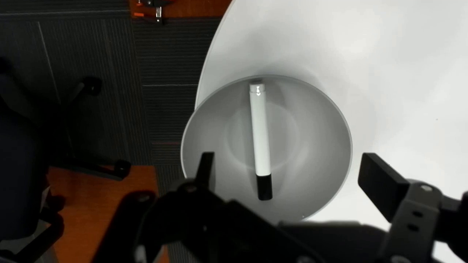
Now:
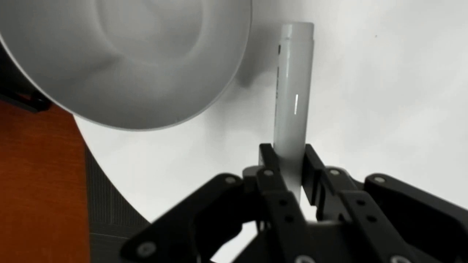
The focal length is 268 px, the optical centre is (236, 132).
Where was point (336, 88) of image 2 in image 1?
[408, 160]
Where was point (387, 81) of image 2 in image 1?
[451, 149]
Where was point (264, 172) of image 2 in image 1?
on the gripper
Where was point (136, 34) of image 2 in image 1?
[252, 151]
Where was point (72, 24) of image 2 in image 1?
hidden
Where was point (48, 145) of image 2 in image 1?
hidden
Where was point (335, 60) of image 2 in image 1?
[404, 141]
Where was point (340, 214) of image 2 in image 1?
on the gripper
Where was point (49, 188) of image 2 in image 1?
hidden
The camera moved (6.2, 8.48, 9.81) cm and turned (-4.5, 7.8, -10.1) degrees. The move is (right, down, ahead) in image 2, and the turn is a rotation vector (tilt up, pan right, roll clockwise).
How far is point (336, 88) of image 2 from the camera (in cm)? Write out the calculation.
Match in image 1: (408, 160)
Lens distortion: small
Corrected for the turn = (408, 160) rotated by (4.5, -7.8, 10.1) degrees = (354, 162)
Shift in y = 162 − 88 = 74 px
Pixels from centre = 162 − 132 = 30 px
Depth = (focal length × move down − pixels from centre × move ahead) / shift = (268 × 8.48 − 30 × 9.81) / 74 = (2272.64 − 294.3) / 74 = 1978.34 / 74 = 26.7 cm
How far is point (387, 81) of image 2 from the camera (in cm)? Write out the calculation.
Match in image 1: (451, 149)
Lens distortion: small
Corrected for the turn = (451, 149) rotated by (4.5, -7.8, 10.1) degrees = (392, 158)
Shift in y = 158 − 81 = 77 px
Pixels from centre = 158 − 132 = 26 px
Depth = (focal length × move down − pixels from centre × move ahead) / shift = (268 × 8.48 − 26 × 9.81) / 77 = (2272.64 − 255.06) / 77 = 2017.58 / 77 = 26.2 cm
